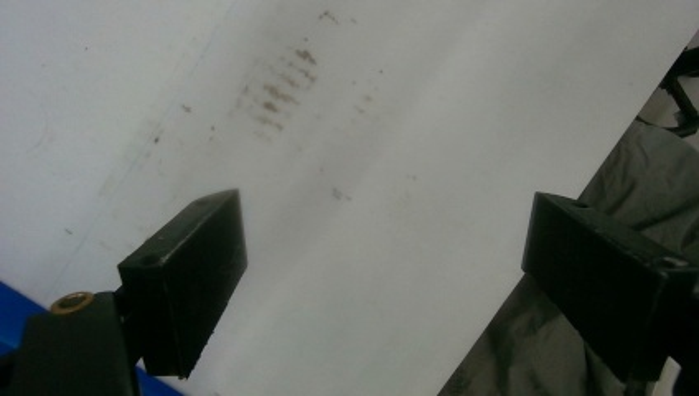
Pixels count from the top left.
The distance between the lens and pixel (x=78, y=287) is 26 centimeters.
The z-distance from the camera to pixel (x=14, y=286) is 26 centimeters.
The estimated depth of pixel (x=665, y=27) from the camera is 28 centimeters.
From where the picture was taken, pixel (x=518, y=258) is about 28 centimeters away.
